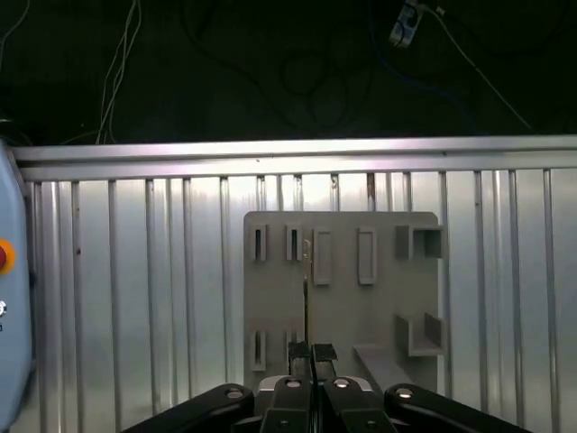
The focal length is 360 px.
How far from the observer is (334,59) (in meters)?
1.219

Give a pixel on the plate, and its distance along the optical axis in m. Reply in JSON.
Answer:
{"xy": [343, 299], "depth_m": 0.378}

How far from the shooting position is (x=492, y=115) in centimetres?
124.2

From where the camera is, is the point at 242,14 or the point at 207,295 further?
the point at 242,14

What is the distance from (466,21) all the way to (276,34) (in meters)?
0.673

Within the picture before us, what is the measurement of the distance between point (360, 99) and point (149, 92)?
2.348 ft

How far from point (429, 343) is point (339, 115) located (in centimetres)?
98.9

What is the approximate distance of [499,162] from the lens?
39.3 centimetres

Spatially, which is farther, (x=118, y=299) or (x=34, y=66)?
(x=34, y=66)

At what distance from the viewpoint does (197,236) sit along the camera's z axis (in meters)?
0.383

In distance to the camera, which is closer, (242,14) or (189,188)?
(189,188)

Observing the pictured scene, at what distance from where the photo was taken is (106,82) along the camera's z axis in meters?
1.197

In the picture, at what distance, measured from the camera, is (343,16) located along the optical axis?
4.009ft

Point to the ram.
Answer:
[306, 308]

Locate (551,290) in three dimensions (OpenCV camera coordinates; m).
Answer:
(0.297, 0.078, 0.397)

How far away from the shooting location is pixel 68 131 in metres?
1.191

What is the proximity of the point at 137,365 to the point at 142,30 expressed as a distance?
3.927ft

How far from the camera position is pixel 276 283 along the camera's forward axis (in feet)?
1.239

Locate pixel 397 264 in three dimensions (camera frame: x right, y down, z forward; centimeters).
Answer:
(11.7, 4.6, 38.1)
